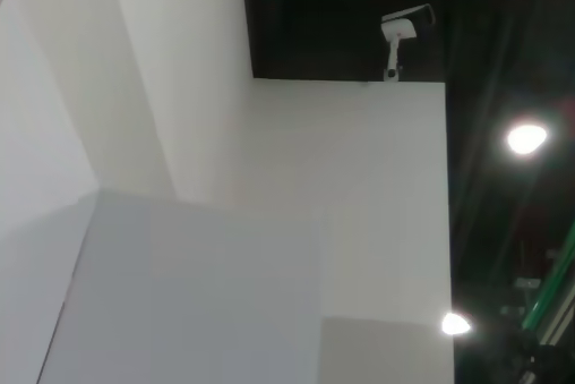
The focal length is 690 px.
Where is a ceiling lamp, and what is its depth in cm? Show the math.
Location: (528, 136)
Edges: (515, 126), (538, 149)
Size in the image = √((538 - 515)² + (149 - 126)²) = 33 px
Physical size ≈ 17.6 cm
Distance from the camera = focal length · physical size / size in the image = 690 · 17.6 / 33 = 368.0 cm
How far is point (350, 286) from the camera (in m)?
2.173
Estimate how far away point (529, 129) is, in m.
3.575
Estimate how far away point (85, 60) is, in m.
1.138
